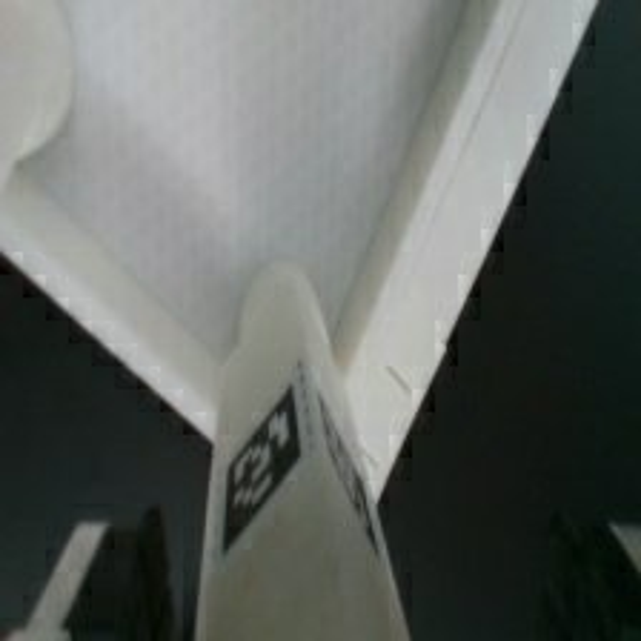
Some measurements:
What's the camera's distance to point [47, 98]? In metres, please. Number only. 0.132
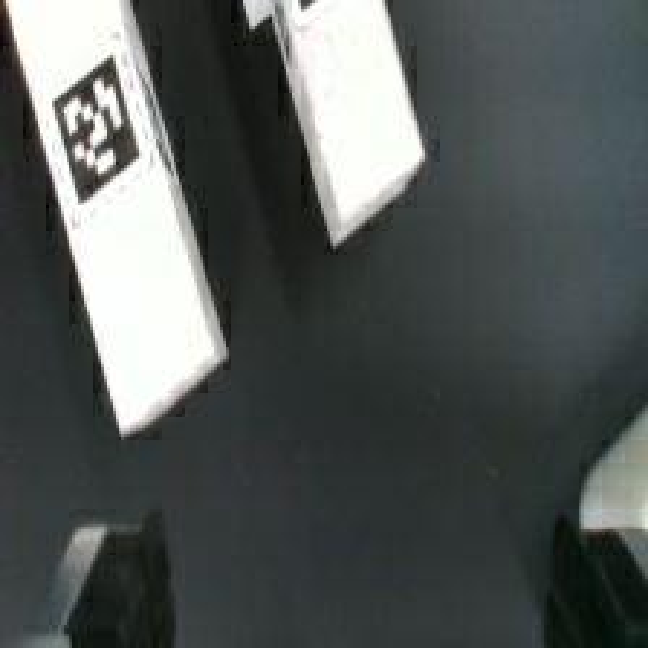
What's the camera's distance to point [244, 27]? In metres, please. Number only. 0.176
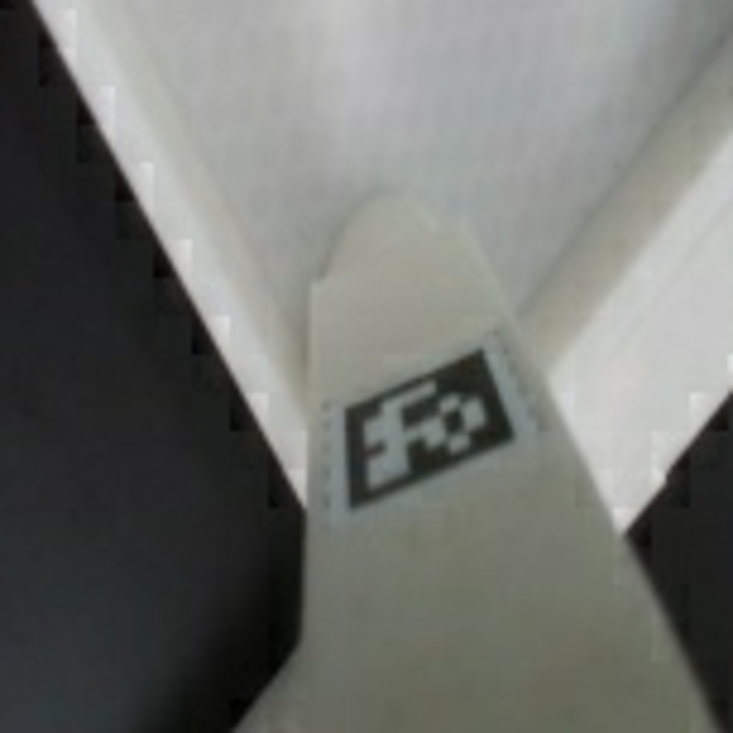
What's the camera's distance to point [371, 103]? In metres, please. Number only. 0.167
